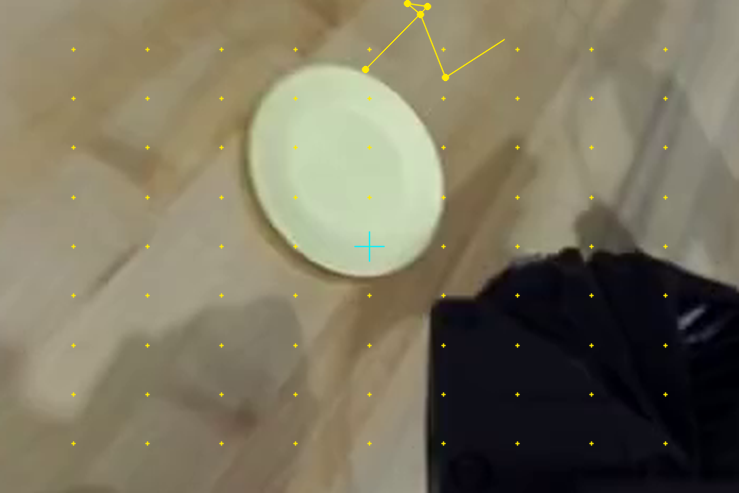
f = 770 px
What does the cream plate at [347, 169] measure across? 116 mm
